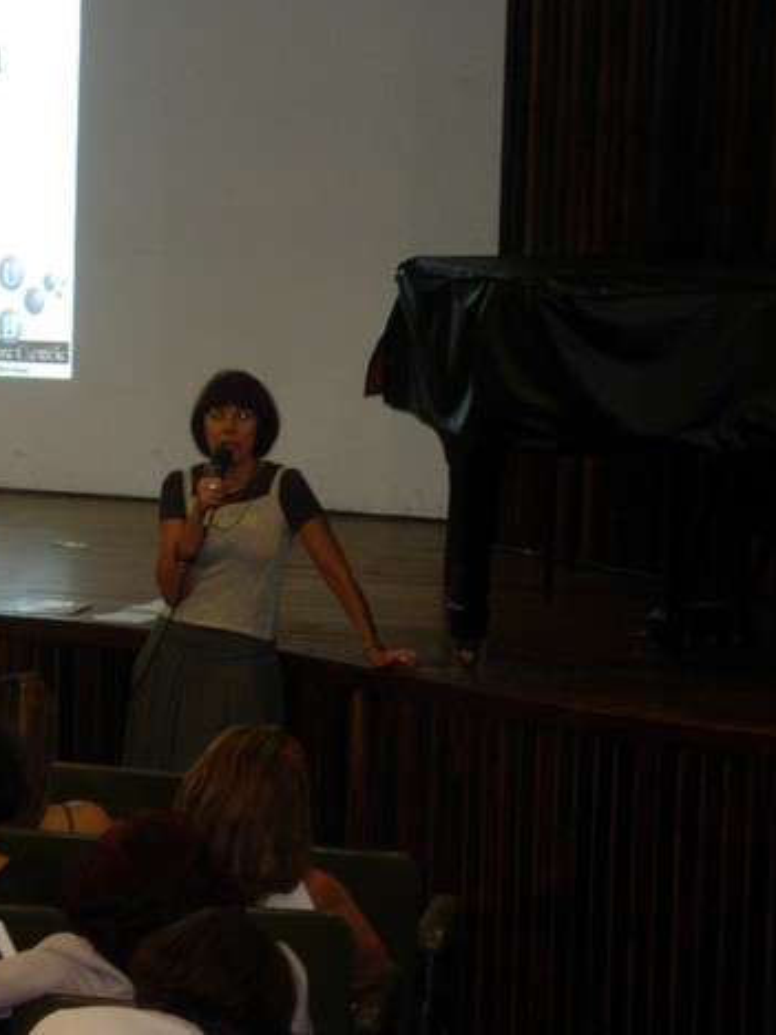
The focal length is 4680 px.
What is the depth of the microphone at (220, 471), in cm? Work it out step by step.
Opposite edges: (232, 452), (204, 525)
Actual size across the line of sight ≈ 20.2 cm
Size in the image = √((232 - 204)² + (525 - 452)²) = 78 px
Distance = focal length · actual size / size in the image = 4680 · 20.2 / 78 = 1212.0 cm
